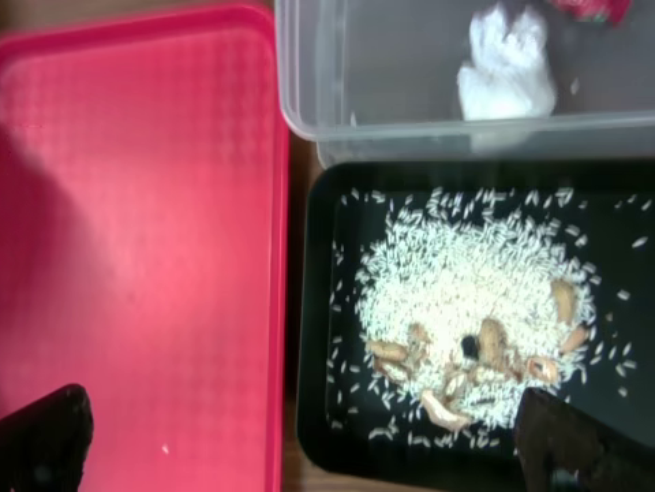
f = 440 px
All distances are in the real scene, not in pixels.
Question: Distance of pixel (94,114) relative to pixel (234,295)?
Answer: 19.5 centimetres

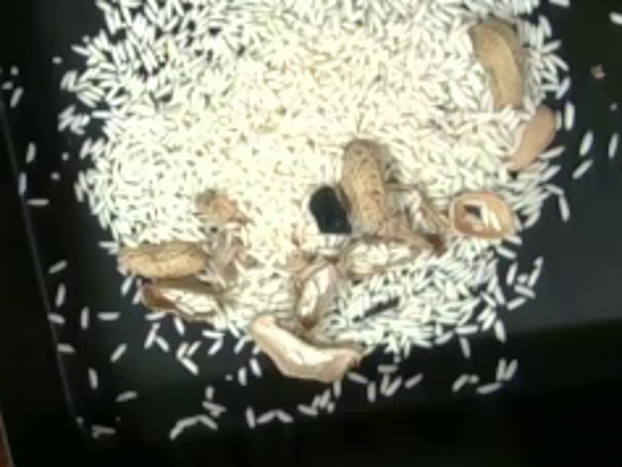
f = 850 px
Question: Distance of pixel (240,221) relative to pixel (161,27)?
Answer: 6.2 centimetres

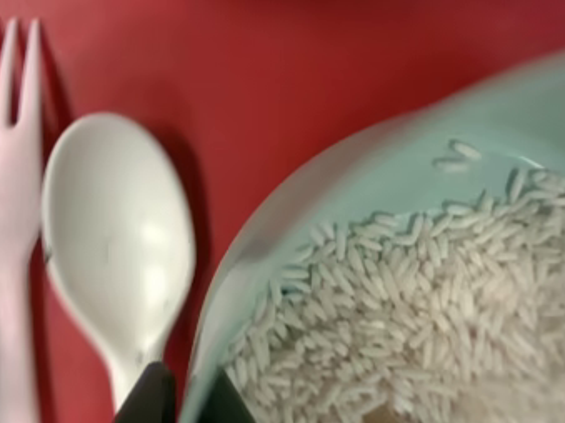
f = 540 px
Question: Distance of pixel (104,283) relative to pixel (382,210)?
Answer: 6.2 centimetres

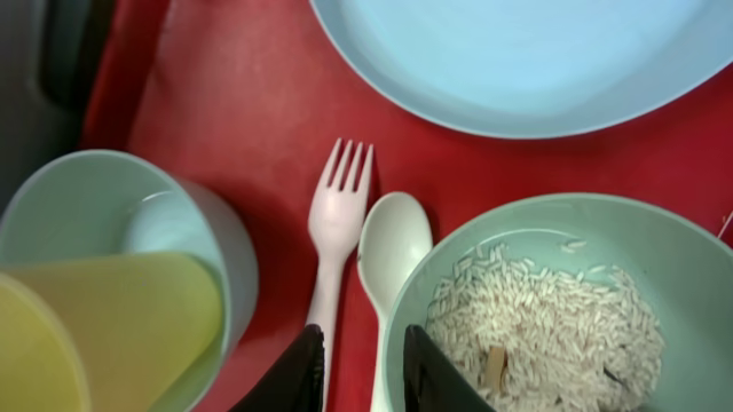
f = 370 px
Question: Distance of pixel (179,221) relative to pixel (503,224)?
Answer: 15.9 centimetres

